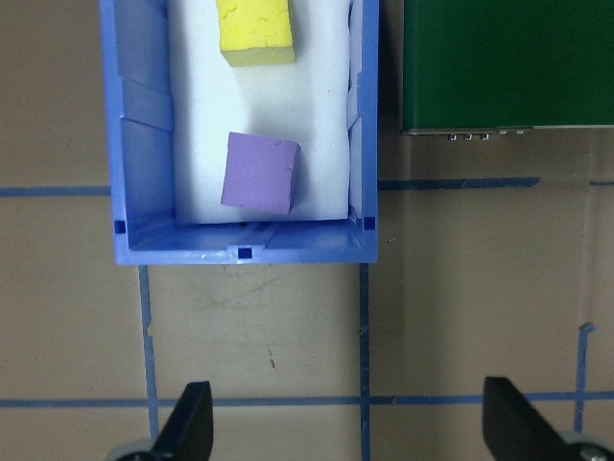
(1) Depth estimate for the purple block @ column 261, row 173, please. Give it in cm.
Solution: It's roughly 37.9 cm from the lens.
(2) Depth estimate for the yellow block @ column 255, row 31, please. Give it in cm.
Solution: It's roughly 36.4 cm from the lens.
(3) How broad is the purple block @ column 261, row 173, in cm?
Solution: roughly 6.0 cm
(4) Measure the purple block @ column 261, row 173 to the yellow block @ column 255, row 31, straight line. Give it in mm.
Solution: Just about 116 mm.
